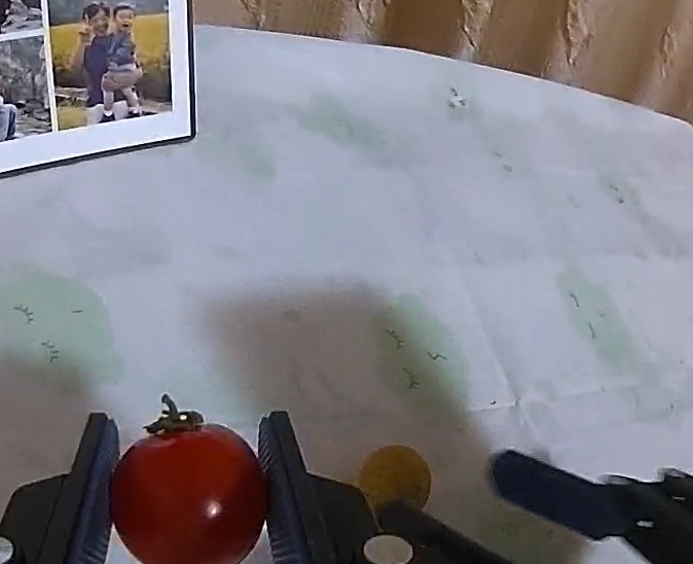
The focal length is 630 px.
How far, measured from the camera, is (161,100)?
1.072ft

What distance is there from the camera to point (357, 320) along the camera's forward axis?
0.284 meters

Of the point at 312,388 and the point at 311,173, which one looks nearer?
the point at 312,388

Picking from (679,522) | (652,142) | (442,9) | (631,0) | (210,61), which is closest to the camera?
(679,522)

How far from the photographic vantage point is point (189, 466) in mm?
102

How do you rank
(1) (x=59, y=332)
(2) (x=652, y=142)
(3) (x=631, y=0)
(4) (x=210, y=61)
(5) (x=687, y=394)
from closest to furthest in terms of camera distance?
1. (1) (x=59, y=332)
2. (5) (x=687, y=394)
3. (4) (x=210, y=61)
4. (2) (x=652, y=142)
5. (3) (x=631, y=0)

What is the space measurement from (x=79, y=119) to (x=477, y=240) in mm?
227

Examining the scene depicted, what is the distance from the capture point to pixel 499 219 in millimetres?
377

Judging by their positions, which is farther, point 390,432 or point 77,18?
point 77,18

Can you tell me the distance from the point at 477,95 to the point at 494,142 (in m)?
0.056

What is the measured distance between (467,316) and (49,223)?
0.205 metres

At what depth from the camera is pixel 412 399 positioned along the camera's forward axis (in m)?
0.261

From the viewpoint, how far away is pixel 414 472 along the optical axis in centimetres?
21.1

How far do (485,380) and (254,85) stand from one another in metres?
0.247

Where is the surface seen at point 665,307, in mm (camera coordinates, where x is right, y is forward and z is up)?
(207, 369, -16)

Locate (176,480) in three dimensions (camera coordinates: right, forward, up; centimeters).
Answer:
(-2.8, 10.1, -3.4)

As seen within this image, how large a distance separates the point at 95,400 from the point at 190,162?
0.163 metres

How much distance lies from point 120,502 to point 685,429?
0.978ft

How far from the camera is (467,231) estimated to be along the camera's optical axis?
35.8cm

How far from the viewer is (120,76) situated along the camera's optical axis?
1.000 ft

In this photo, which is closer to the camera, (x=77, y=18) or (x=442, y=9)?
(x=77, y=18)

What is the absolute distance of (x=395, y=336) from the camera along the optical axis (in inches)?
11.18

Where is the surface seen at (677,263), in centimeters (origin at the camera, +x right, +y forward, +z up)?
(24.2, 41.3, 1.1)
